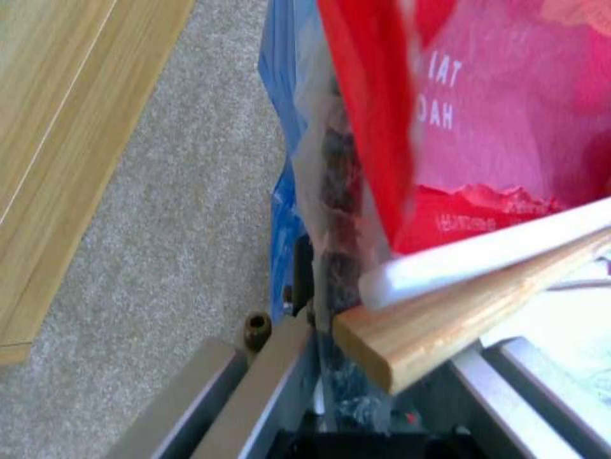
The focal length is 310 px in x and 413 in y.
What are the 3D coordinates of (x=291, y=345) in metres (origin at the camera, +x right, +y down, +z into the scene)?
(-0.004, 0.025, 0.091)

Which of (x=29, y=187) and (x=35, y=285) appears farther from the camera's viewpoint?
(x=35, y=285)

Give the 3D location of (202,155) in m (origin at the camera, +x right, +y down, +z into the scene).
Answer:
(-0.122, -0.066, 0.369)

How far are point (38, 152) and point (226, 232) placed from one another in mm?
180

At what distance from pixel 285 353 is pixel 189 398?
0.027 m

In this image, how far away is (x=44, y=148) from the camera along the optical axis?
0.285 metres

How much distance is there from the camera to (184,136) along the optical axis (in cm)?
37.4

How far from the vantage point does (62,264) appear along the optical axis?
34.6cm

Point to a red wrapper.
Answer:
(484, 128)

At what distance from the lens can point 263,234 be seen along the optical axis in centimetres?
35.3

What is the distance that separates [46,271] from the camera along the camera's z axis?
329mm

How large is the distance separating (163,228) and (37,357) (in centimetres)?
17.2

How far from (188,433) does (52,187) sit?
1.079 ft

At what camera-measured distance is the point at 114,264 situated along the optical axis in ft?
1.160

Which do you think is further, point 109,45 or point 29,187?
point 109,45

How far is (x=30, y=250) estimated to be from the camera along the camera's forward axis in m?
0.303

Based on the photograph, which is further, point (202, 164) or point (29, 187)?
point (202, 164)

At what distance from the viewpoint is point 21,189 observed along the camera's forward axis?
0.906ft

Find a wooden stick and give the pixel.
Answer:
[446,319]
